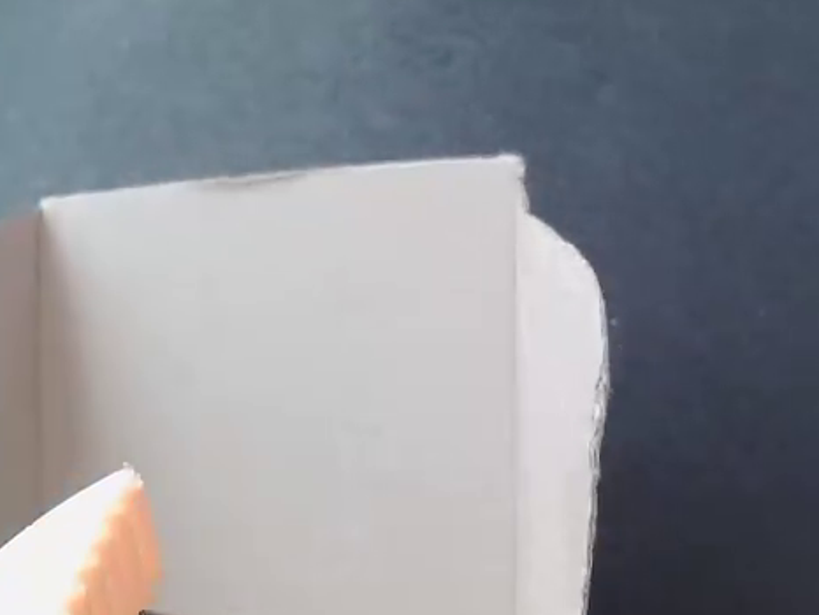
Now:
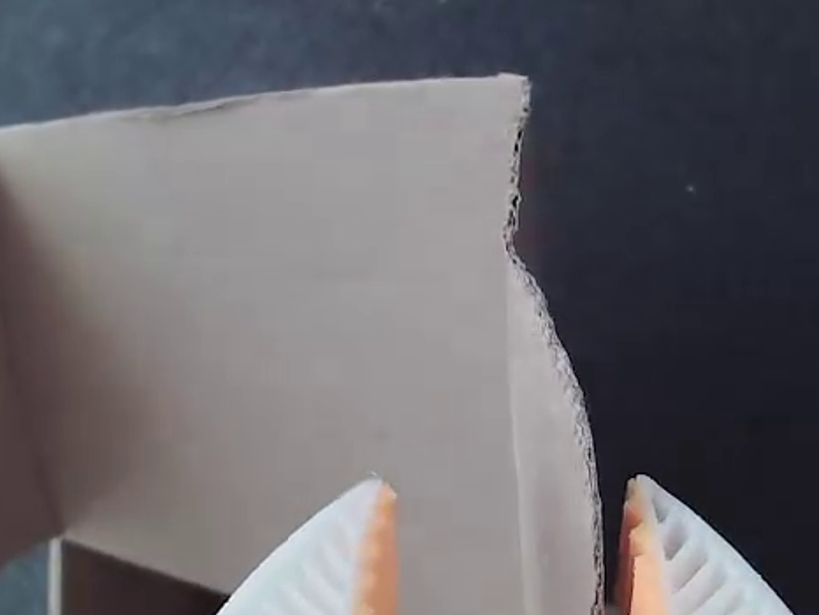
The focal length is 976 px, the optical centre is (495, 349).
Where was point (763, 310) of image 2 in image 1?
[675, 417]
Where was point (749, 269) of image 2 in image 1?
[663, 385]
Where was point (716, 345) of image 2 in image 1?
[635, 448]
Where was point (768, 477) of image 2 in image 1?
[684, 555]
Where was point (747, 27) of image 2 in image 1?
[663, 189]
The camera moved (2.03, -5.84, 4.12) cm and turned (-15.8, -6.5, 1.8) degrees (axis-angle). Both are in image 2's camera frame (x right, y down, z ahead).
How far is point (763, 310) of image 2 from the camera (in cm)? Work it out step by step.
In image 1: (675, 417)
Lens distortion: too large to triangulate
Depth by eye: about 28.0 cm
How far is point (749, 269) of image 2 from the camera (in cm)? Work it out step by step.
In image 1: (663, 385)
Lens distortion: too large to triangulate
Depth by eye: about 28.3 cm
